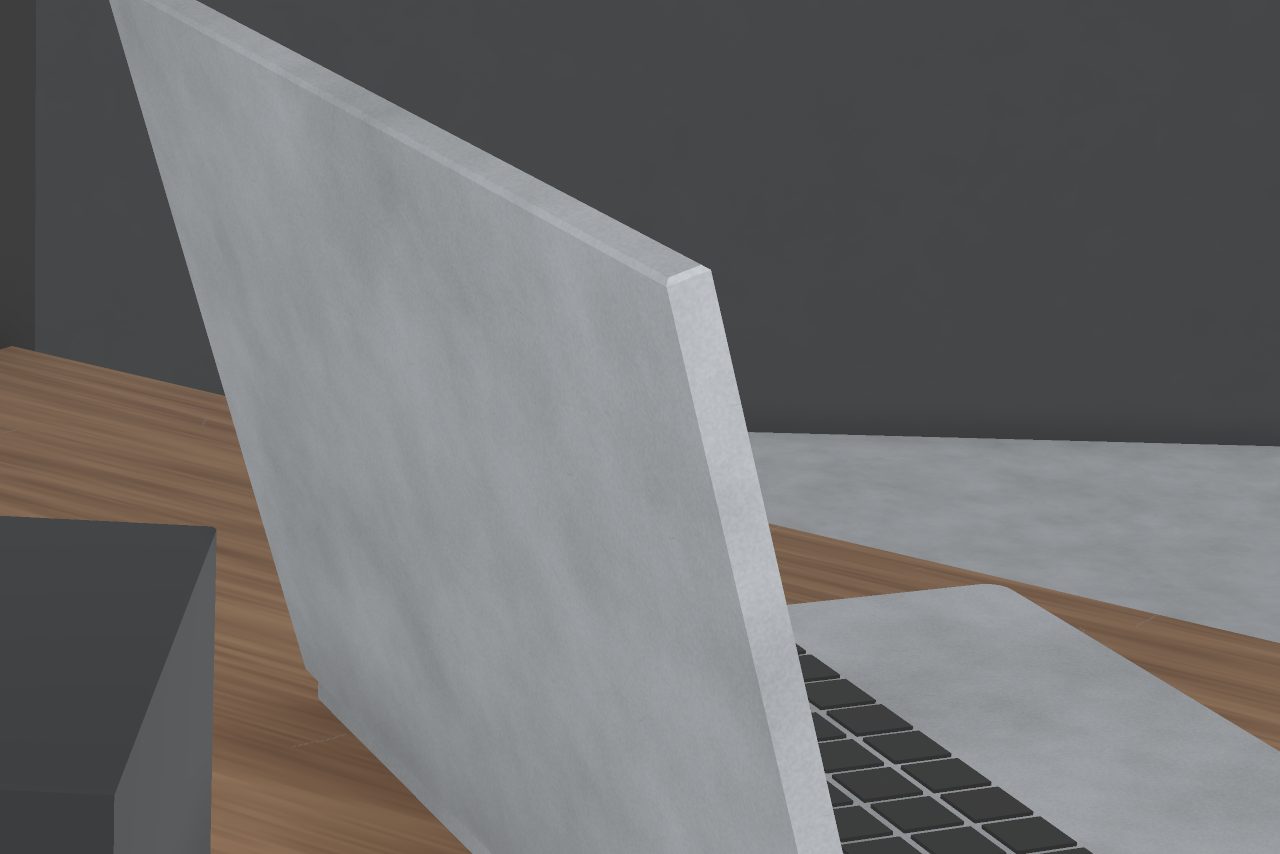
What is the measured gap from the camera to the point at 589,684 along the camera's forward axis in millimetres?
634

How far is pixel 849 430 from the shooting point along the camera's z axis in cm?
350.2

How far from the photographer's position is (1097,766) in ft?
2.661

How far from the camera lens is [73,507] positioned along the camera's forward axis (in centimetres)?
100.2

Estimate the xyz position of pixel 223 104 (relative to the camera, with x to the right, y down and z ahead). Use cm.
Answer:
(-9.1, -7.1, 72.5)

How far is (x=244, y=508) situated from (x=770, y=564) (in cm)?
49.0

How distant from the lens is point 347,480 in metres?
0.746

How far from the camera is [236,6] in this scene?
3.317 m

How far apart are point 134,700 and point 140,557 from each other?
0.084 m

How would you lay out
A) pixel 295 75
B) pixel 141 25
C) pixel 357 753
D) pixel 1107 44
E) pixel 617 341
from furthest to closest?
1. pixel 1107 44
2. pixel 357 753
3. pixel 141 25
4. pixel 295 75
5. pixel 617 341

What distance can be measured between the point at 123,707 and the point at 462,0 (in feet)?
9.061

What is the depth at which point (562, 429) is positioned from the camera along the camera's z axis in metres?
0.592

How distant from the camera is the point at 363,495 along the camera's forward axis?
0.738m

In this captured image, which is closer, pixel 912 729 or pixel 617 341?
pixel 617 341

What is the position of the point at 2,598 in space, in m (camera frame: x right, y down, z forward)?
(-0.130, 0.035, 0.672)

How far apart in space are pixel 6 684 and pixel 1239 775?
1.071 feet

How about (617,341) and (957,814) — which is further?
(957,814)

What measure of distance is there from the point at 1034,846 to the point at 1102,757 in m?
0.065

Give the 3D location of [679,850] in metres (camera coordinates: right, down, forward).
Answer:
(0.007, 0.079, 0.620)

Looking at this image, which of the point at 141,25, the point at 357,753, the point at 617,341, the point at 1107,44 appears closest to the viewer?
the point at 617,341

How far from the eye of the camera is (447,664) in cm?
72.5

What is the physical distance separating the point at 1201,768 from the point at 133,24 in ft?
1.034
